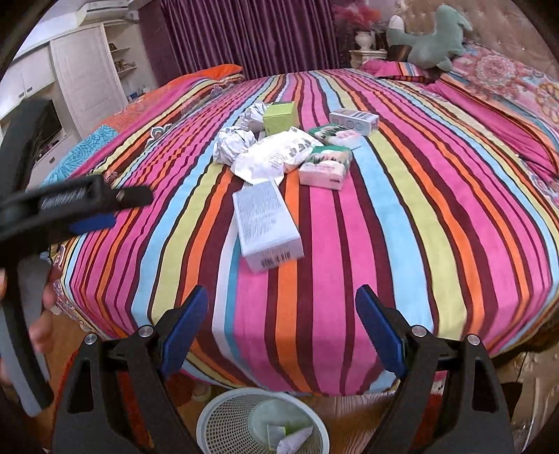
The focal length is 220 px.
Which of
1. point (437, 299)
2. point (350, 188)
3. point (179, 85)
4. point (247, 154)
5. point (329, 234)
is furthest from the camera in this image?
point (179, 85)

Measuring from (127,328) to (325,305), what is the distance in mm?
252

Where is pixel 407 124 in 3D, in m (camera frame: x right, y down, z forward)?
(0.255, -0.216, 0.344)

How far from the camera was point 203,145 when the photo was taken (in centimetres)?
42.6

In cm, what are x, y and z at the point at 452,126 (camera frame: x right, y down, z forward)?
(38.9, -23.7, 33.0)

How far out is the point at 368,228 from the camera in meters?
0.192

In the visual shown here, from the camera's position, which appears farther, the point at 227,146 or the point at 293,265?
the point at 227,146

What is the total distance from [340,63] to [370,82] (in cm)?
206.7

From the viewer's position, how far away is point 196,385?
48.1 cm

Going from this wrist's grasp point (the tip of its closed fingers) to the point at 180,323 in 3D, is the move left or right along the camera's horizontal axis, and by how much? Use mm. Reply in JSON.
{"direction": "left", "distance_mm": 44}

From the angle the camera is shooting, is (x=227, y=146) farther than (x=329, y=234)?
Yes

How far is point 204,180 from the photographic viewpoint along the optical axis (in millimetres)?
313

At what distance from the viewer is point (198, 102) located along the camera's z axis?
0.799m

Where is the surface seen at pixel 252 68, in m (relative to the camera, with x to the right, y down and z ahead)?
(-0.398, -2.113, 2.187)

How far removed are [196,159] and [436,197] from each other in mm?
406

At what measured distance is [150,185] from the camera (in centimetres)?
36.2

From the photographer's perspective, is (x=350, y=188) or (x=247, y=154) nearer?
(x=350, y=188)

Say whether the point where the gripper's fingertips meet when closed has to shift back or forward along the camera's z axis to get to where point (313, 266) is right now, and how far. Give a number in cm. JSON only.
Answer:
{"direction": "forward", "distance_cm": 4.9}

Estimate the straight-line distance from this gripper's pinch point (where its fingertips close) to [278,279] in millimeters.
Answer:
50

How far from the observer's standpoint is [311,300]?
163 millimetres

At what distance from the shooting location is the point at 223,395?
1.000 feet

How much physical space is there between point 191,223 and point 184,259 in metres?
0.053

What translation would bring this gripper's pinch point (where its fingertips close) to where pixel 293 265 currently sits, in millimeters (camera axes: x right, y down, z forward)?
(8, -6, 54)

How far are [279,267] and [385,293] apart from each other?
0.092 metres

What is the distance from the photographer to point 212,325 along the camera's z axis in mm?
168

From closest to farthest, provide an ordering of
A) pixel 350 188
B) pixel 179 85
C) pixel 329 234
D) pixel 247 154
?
pixel 329 234, pixel 350 188, pixel 247 154, pixel 179 85

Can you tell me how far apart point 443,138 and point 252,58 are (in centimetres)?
281.3
